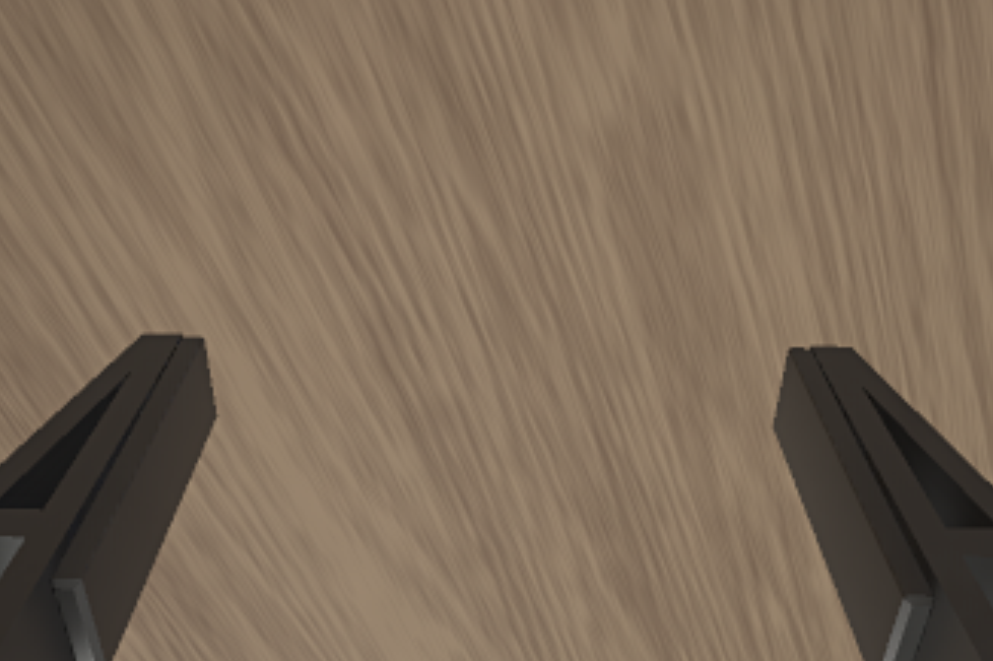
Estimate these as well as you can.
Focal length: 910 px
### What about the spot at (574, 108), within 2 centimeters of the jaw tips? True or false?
False

